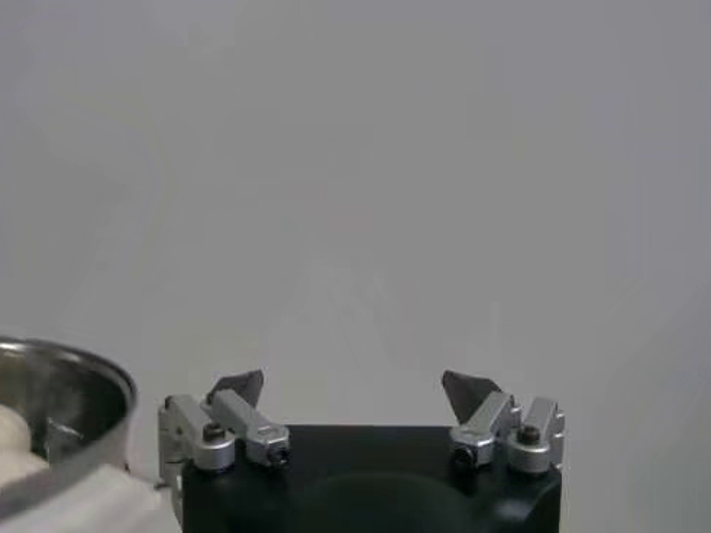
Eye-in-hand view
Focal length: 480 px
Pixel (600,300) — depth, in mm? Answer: 449 mm
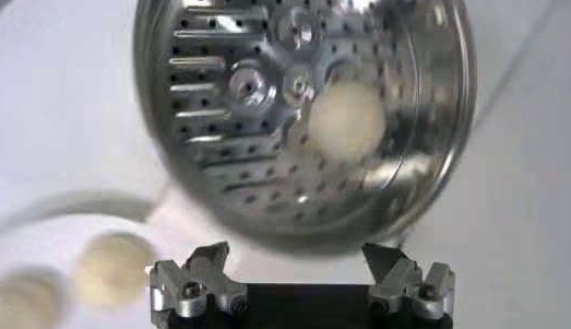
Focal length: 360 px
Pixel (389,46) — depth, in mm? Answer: 382 mm
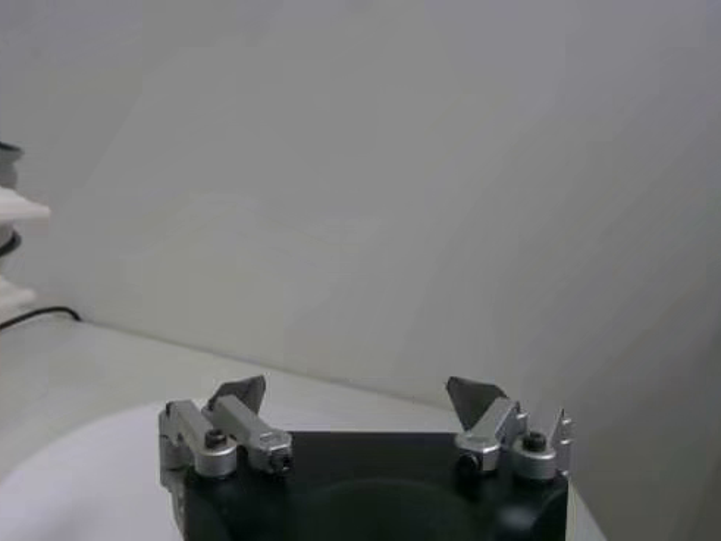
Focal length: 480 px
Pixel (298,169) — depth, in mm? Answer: 554 mm
